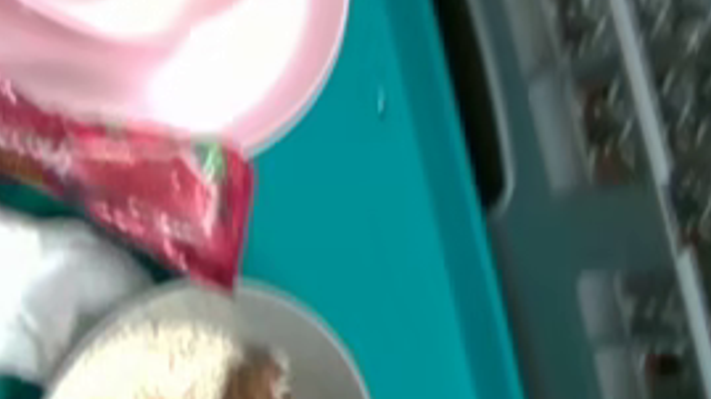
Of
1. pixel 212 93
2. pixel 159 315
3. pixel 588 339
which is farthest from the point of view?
pixel 588 339

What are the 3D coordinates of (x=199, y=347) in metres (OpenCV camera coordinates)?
(-0.054, 0.051, 0.294)

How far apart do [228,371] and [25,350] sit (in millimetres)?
68

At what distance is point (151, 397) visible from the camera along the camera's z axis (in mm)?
282

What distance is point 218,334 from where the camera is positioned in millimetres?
298

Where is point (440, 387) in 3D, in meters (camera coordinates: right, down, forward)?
(0.037, 0.083, 0.376)

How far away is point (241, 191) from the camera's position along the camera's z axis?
0.938 feet

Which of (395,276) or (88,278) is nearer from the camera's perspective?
(88,278)

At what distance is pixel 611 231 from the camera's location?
34.9 cm

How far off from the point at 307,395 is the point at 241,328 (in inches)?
1.36

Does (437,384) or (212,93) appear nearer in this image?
(212,93)

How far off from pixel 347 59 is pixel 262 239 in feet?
0.302

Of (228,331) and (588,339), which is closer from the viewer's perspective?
(228,331)

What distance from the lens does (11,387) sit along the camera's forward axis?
0.898 feet

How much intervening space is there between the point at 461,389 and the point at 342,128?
0.128 m

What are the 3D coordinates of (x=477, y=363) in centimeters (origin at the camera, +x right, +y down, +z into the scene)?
(5.5, 7.5, 38.7)

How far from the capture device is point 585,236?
35.9 cm

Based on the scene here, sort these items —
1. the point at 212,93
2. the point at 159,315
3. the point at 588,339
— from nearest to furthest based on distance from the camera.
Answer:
1. the point at 159,315
2. the point at 212,93
3. the point at 588,339

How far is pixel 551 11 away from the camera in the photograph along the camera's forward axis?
1.176 ft

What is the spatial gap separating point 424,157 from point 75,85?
0.160 m

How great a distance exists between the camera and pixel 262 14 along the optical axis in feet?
1.116

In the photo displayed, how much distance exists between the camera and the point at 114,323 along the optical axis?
276 mm

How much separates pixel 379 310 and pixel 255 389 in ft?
0.279
